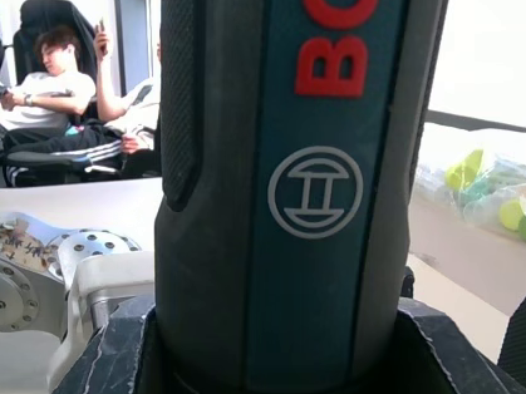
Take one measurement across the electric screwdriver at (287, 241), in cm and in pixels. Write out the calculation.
Physical span ~ 3.5 cm
Opposite edges: (155, 238), (406, 244)
Apparent span = sqrt((406 - 155)**2 + (244 - 238)**2) = 251 px
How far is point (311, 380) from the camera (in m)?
0.07
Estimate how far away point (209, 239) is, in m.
0.06
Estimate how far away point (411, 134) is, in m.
0.06
